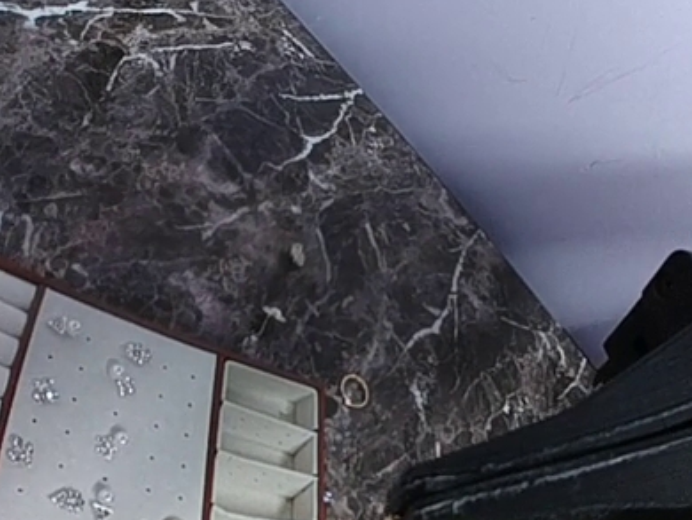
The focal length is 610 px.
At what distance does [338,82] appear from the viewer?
0.550 m

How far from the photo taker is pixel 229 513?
0.812 feet

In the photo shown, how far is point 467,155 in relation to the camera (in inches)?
24.63

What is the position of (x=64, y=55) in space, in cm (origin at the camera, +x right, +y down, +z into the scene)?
(-18.3, -13.0, 35.0)

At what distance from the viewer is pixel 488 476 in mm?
103

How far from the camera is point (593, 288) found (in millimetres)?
618

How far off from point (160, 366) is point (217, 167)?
16.5 cm

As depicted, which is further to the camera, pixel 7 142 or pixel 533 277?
pixel 533 277

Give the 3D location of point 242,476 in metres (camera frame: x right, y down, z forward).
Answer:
(-0.047, 0.097, 0.261)

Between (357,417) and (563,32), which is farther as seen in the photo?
(563,32)

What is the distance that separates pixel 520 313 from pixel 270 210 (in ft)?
0.858

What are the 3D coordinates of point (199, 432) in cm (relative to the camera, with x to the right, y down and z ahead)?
(-6.5, 7.6, 25.8)

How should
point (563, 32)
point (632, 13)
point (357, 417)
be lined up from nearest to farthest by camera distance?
1. point (357, 417)
2. point (632, 13)
3. point (563, 32)

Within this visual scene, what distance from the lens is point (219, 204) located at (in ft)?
1.221

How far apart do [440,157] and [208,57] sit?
0.953 feet

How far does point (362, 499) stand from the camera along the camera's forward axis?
0.320m

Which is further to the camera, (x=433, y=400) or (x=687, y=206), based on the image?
(x=687, y=206)

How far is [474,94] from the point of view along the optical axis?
0.597 metres

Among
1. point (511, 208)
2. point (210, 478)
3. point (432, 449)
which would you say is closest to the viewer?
point (210, 478)

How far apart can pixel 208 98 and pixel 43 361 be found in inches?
9.80

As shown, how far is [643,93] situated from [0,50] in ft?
1.744

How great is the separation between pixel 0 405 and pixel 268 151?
273 millimetres

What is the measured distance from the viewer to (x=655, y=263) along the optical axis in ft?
1.881
